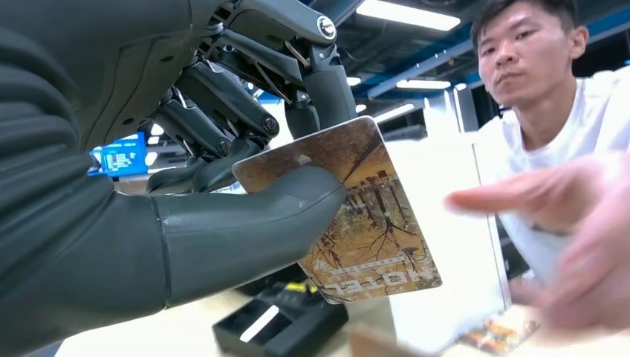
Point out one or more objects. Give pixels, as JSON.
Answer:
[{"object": "room key", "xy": [356, 215]}]

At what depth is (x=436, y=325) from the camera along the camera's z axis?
0.939 feet

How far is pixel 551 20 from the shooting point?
0.449 metres
